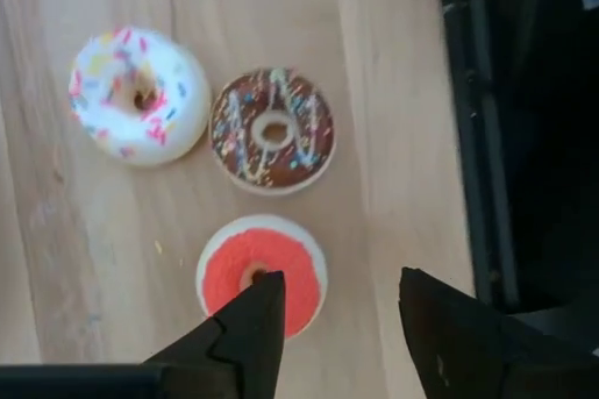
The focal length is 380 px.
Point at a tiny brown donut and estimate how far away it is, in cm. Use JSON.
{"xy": [271, 98], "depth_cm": 14.2}
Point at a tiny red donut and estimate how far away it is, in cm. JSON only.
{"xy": [263, 246], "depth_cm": 13.9}
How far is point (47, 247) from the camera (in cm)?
15.1
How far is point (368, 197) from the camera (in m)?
0.163
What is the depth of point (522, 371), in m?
0.055
